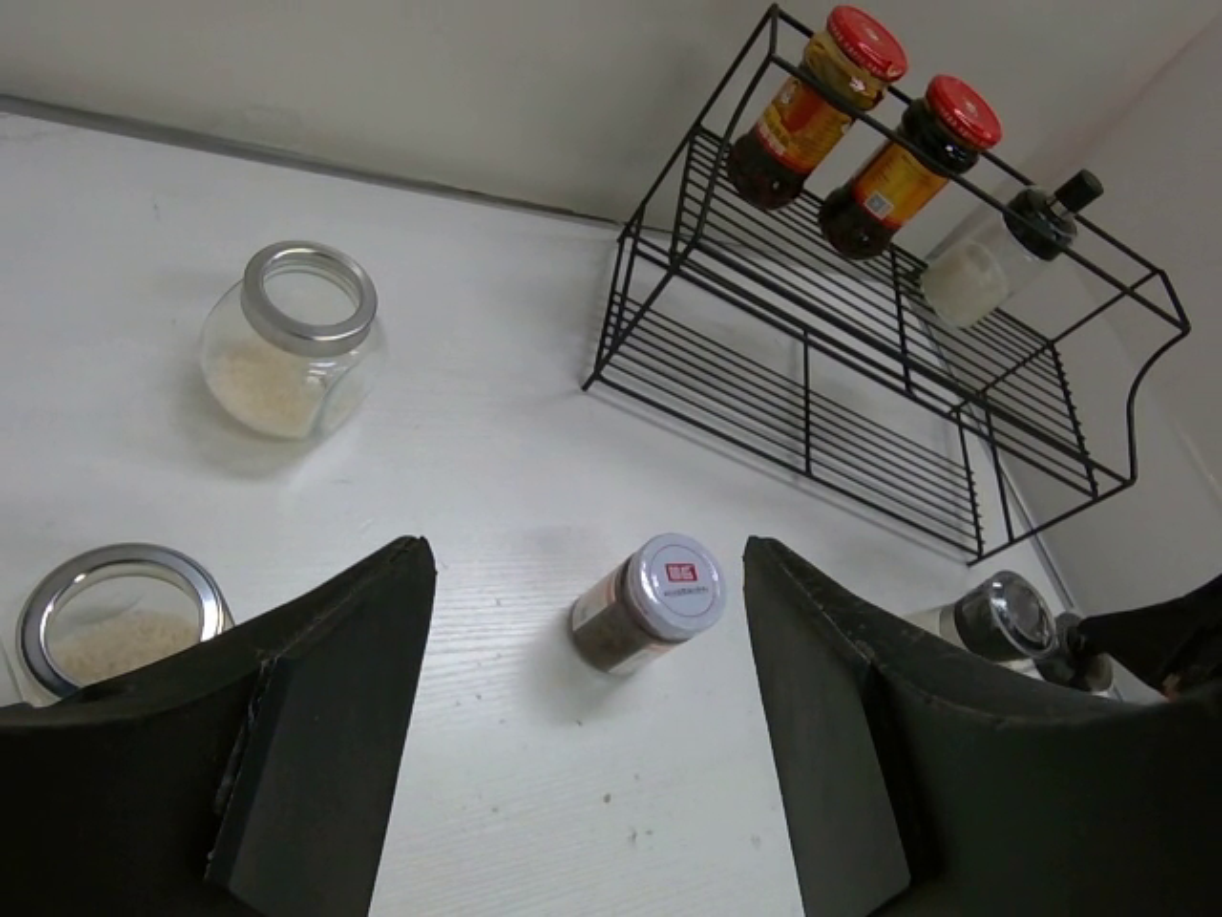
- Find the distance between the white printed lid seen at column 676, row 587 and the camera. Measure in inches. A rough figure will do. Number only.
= 17
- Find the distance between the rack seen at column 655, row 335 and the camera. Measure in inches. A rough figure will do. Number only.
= 27
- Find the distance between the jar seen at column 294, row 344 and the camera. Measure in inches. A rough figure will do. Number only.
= 15
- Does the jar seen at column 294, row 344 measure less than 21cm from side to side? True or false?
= true
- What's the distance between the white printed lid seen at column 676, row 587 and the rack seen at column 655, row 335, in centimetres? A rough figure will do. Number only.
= 31
